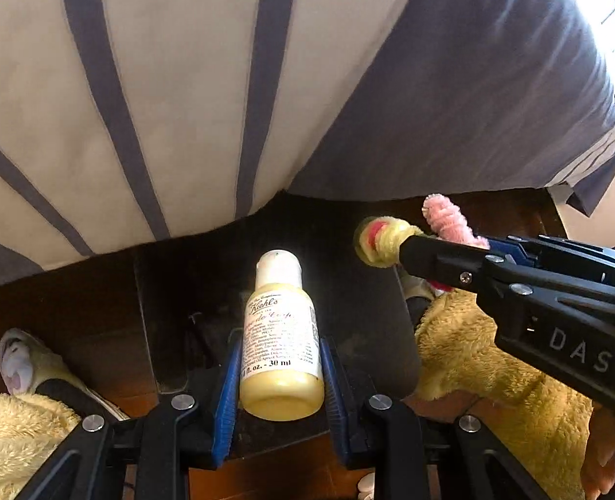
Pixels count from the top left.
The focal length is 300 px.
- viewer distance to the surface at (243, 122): 111 mm
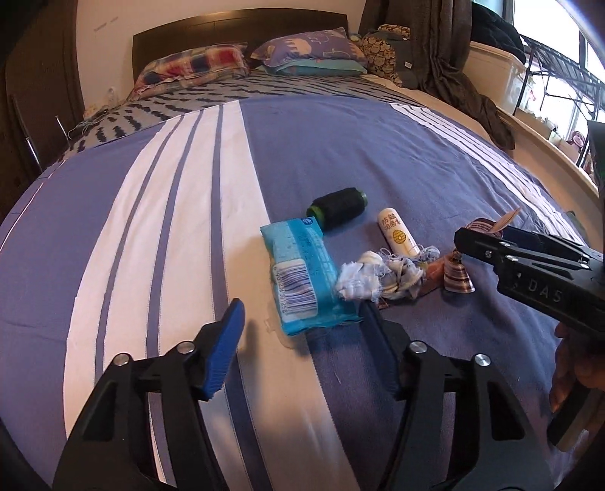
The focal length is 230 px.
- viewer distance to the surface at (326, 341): 131 mm
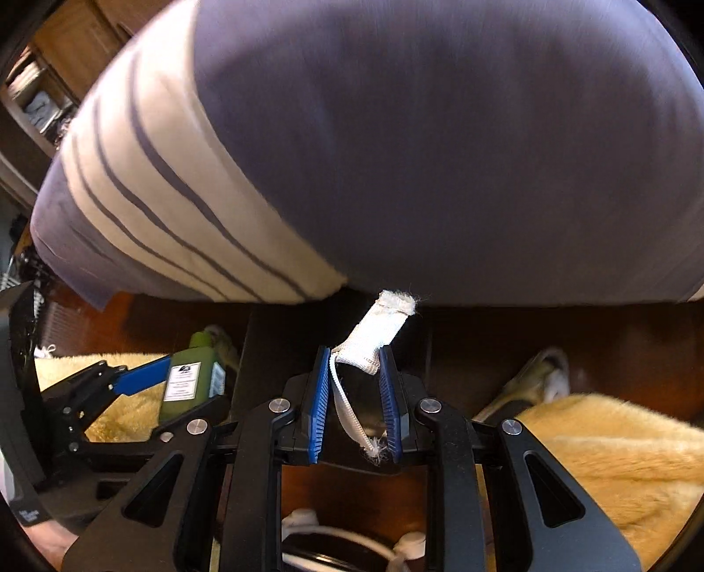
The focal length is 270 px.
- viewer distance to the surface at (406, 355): 235 mm
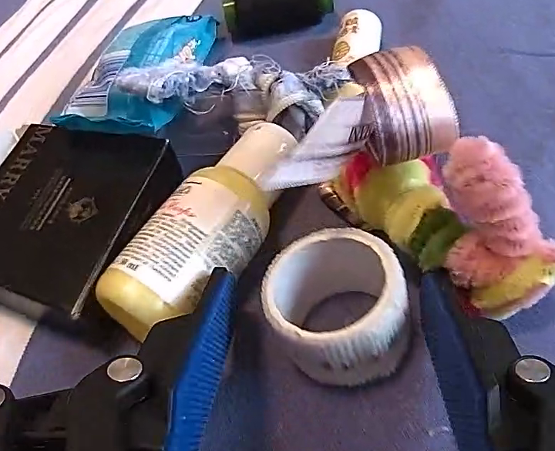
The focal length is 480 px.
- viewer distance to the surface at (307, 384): 121 mm
